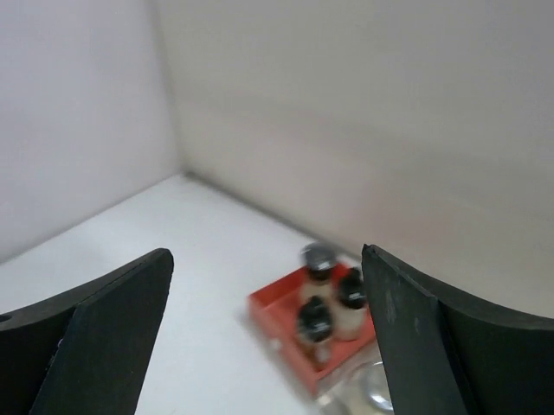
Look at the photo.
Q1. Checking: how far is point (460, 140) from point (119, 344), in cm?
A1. 54.7

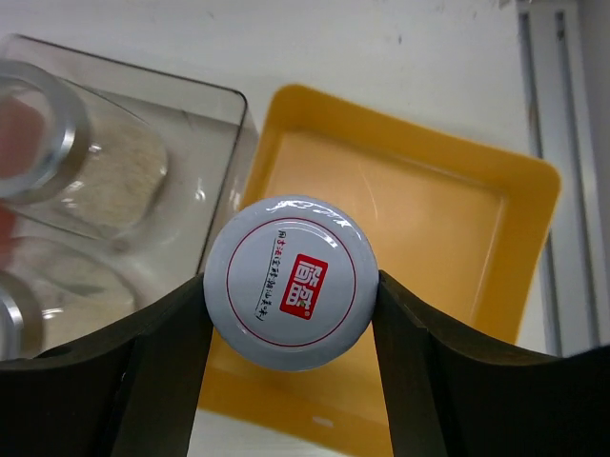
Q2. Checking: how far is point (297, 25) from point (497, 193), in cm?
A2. 19.9

